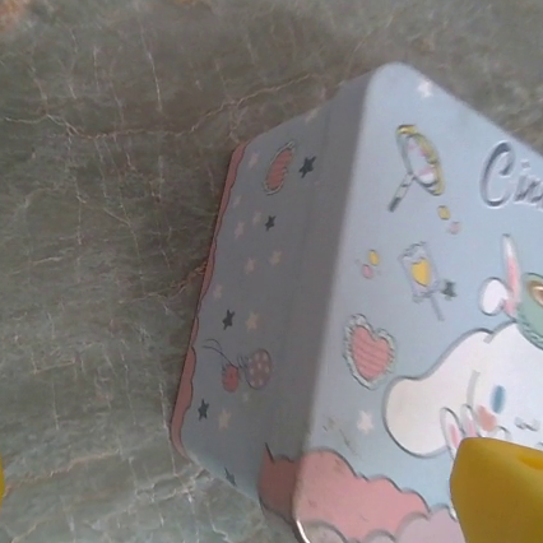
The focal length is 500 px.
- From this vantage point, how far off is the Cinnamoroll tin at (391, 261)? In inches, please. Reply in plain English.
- Roughly 5.1 in from the viewpoint.
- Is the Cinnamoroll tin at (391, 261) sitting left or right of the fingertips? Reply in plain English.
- right
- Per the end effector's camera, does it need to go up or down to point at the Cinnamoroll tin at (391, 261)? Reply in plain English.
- Up from the camera's view.
